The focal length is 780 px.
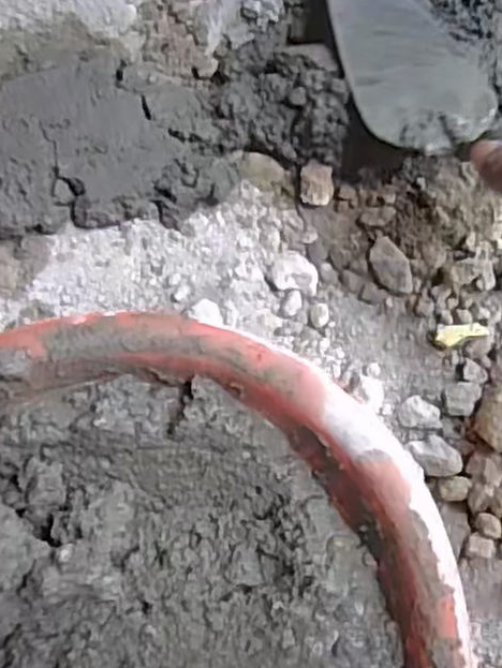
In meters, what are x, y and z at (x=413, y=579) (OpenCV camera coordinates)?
(0.068, 0.102, 0.326)

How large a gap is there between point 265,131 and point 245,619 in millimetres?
313

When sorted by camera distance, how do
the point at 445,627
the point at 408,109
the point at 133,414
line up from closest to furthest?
the point at 445,627, the point at 133,414, the point at 408,109

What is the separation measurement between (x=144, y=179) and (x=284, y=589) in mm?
278

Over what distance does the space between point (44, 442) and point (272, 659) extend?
136 millimetres

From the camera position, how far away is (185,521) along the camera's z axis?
1.188 feet

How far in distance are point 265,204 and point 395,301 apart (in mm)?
111

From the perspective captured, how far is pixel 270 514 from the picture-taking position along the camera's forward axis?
0.35 m

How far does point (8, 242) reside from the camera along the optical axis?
1.694ft

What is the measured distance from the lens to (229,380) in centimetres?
35.0

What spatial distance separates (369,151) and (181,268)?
146 mm

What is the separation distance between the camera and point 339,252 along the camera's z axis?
525mm

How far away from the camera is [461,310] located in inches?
20.44

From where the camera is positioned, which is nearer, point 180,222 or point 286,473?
point 286,473

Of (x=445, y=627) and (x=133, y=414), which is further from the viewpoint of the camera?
(x=133, y=414)

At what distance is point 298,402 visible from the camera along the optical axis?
0.34 metres

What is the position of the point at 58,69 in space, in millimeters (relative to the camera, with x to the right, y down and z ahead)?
(-127, -176, 515)

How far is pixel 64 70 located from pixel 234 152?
12.4 cm

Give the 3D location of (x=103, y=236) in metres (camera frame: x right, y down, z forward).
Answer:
(-0.098, -0.065, 0.517)

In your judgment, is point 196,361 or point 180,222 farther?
point 180,222

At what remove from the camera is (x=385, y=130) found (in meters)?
0.47

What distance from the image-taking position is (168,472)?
36.2 centimetres

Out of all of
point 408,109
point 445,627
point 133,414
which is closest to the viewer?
point 445,627
